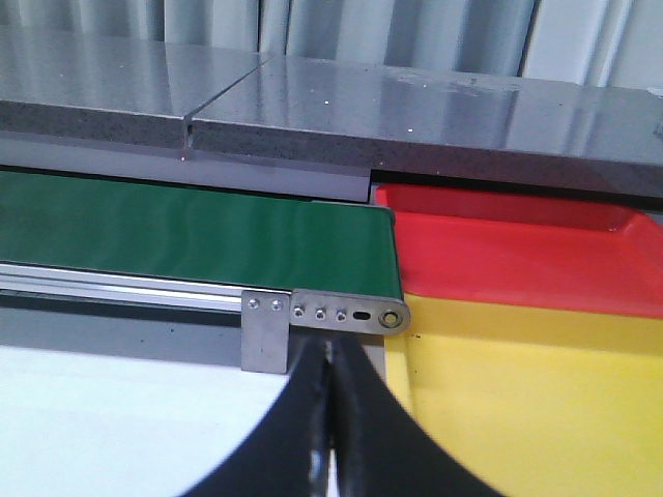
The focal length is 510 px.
Seen from the camera, the red tray at (518, 250) lies at a depth of 56.7 centimetres.
Between the spot at pixel (55, 462) and the yellow tray at (518, 405), the nearer to the camera turns out to be the spot at pixel (55, 462).
The spot at pixel (542, 374) is at a depth of 38.5 centimetres.
As far as I can tell, the spot at pixel (553, 22) is 111.8 centimetres from the camera.
The distance from the camera to the spot at pixel (481, 188) is 62.7 centimetres.
Seen from the camera, the spot at pixel (375, 398) lies at a depth of 8.5 centimetres.
Of the spot at pixel (539, 461) and the spot at pixel (57, 34), the camera is farther from the spot at pixel (57, 34).
